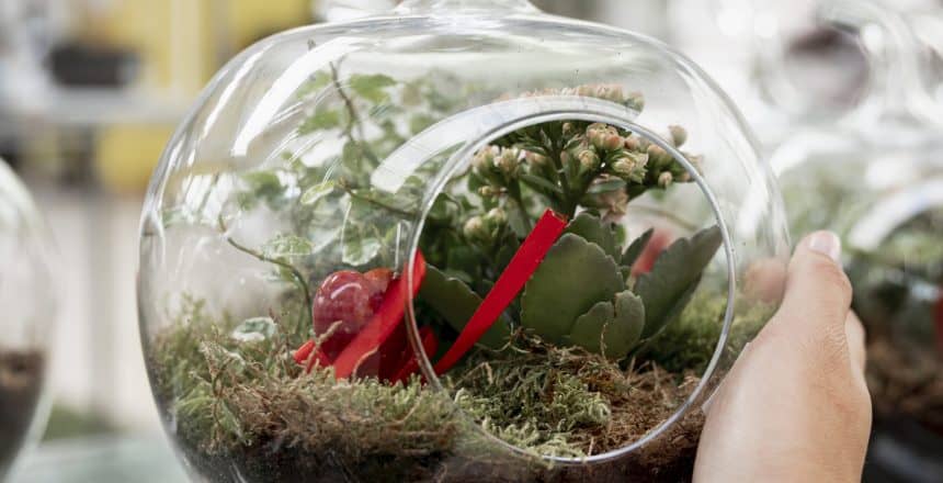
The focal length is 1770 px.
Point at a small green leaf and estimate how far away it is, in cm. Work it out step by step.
Pixel: (675, 278)
Endpoints: (642, 336), (714, 226)
Apparent span = √((714 - 642)² + (336 - 226)²) = 131 px
Actual span ≈ 4.5 cm
Distance = focal length × actual span / apparent span = 1770 × 4.5 / 131 = 60.8 cm
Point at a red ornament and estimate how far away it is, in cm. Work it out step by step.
Pixel: (347, 305)
Endpoints: (321, 349), (378, 269)
Apparent span = √((378 - 321)² + (349 - 269)²) = 98 px
Actual span ≈ 3.1 cm
Distance = focal length × actual span / apparent span = 1770 × 3.1 / 98 = 56.0 cm
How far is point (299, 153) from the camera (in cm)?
58.3
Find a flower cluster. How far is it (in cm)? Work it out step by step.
Pixel: (576, 163)
Endpoints: (470, 180), (696, 156)
Apparent span = √((696 - 470)² + (180 - 156)²) = 227 px
Actual span ≈ 7.6 cm
Distance = focal length × actual span / apparent span = 1770 × 7.6 / 227 = 59.3 cm
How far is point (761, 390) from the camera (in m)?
0.59
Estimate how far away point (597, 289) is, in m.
0.57
